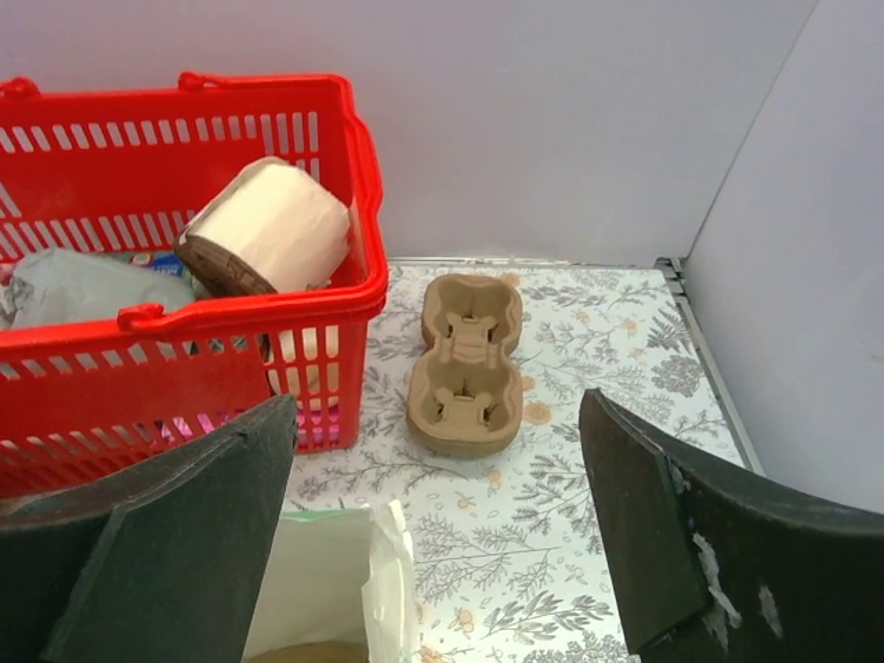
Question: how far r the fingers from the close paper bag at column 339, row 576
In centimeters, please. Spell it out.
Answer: Nineteen centimetres

